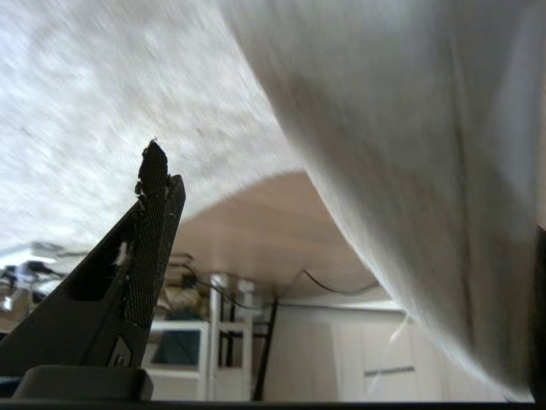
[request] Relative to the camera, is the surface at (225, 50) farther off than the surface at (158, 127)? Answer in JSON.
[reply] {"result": false}
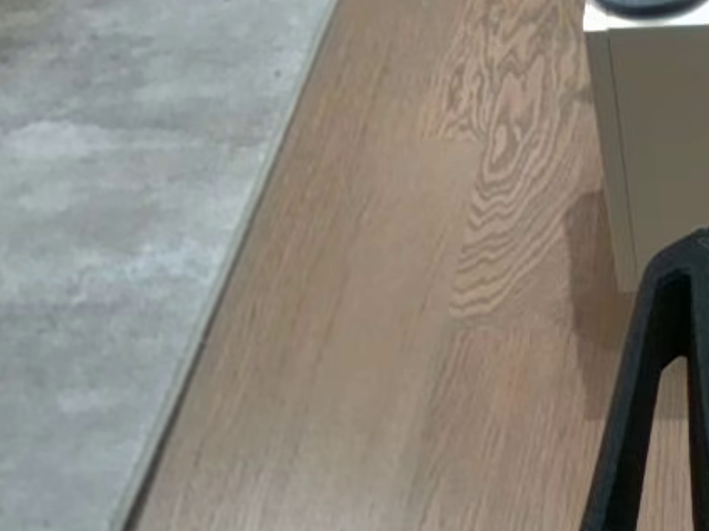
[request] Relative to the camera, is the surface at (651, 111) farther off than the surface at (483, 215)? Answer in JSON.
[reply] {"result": false}
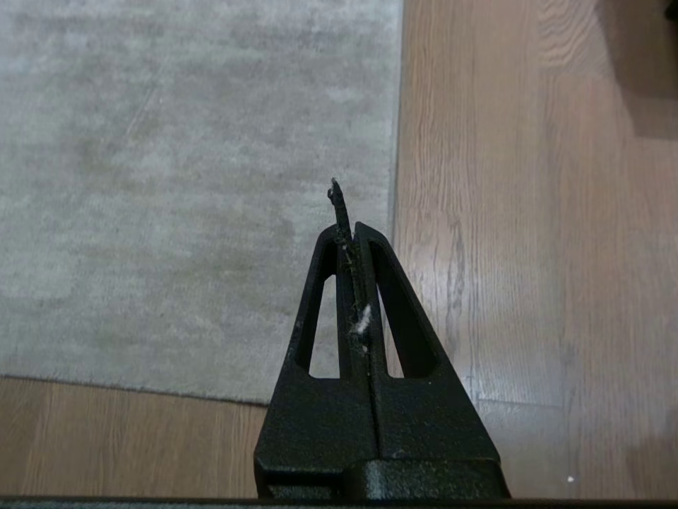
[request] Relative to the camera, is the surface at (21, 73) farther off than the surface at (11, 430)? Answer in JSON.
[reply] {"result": true}
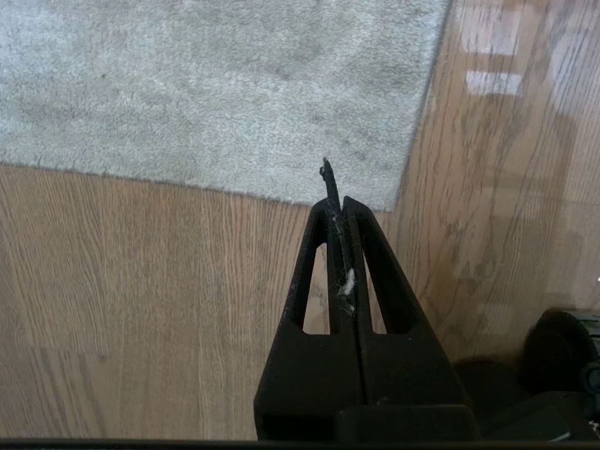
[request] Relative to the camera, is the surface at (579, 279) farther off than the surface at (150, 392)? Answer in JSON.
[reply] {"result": false}
